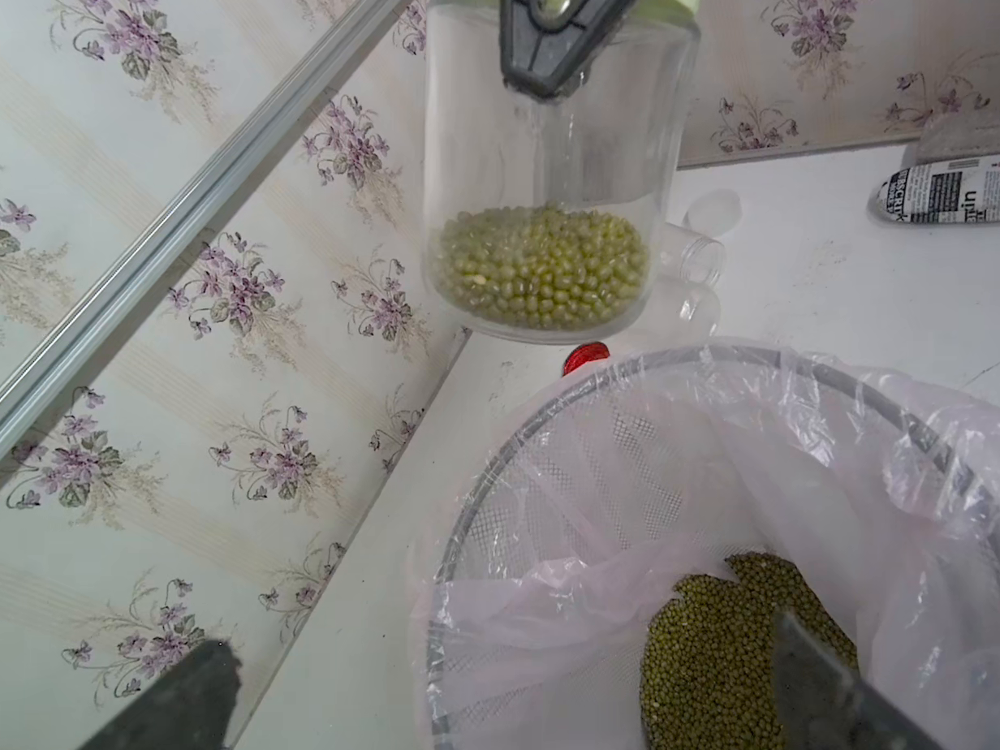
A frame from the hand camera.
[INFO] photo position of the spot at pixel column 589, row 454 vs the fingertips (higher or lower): higher
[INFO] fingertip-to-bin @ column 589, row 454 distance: 229 millimeters
